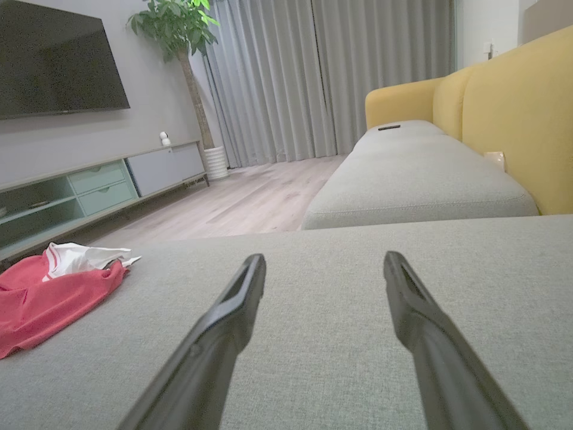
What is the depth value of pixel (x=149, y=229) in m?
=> About 2.25 m.
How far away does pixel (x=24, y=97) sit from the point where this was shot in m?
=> 2.11 m or so.
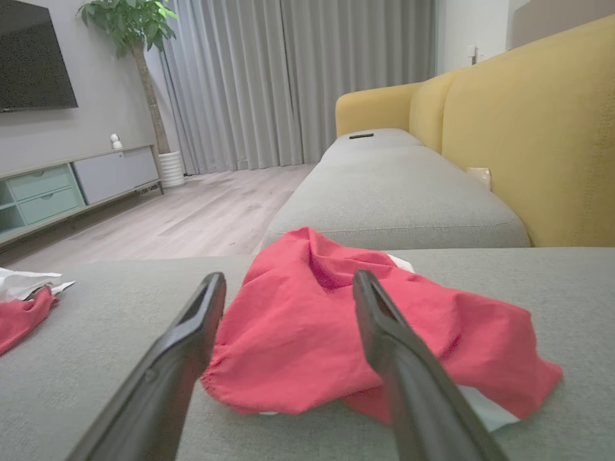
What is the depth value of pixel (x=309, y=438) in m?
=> About 0.20 m.
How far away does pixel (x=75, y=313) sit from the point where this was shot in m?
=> 0.38 m or so.
